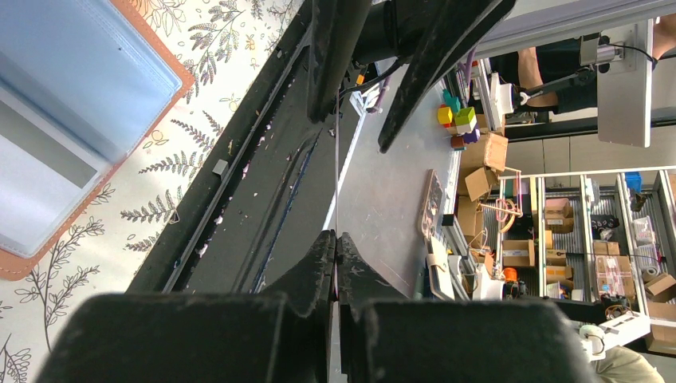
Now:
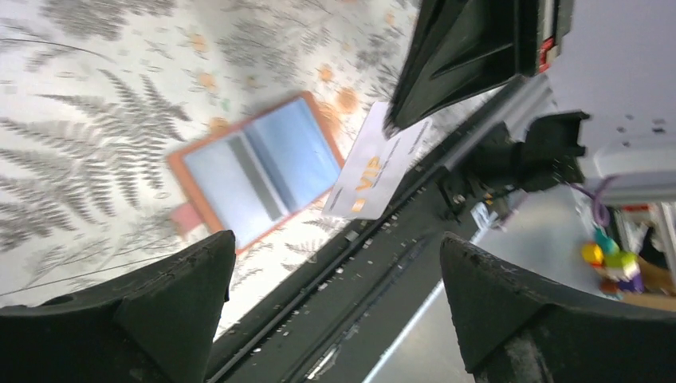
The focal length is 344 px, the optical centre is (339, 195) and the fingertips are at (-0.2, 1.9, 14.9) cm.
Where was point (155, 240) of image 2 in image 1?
out of view
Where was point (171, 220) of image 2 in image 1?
out of view
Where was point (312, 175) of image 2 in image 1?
[132, 93]
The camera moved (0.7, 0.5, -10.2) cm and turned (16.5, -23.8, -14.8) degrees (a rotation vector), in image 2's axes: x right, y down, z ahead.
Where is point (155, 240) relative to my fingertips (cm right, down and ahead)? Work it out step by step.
Same point in image 1: out of view, so can't triangulate
Estimated depth ≈ 27.5 cm
Right of the camera ≈ -14.9 cm
Down from the camera ≈ 3.7 cm
From the fingertips = (right, down, depth) - fingertips = (-14.9, 3.7, 27.5) - (-0.2, 1.9, 14.9) = (-14.7, 1.8, 12.6) cm
Between the fingers? no
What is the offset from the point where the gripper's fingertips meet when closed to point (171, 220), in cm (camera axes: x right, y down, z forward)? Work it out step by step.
Same point in image 1: out of view, so can't triangulate
Estimated depth ≈ 28.3 cm
Right of the camera ≈ -14.0 cm
Down from the camera ≈ 2.1 cm
From the fingertips = (right, down, depth) - fingertips = (-14.0, 2.1, 28.3) - (-0.2, 1.9, 14.9) = (-13.8, 0.2, 13.4) cm
Between the fingers? no
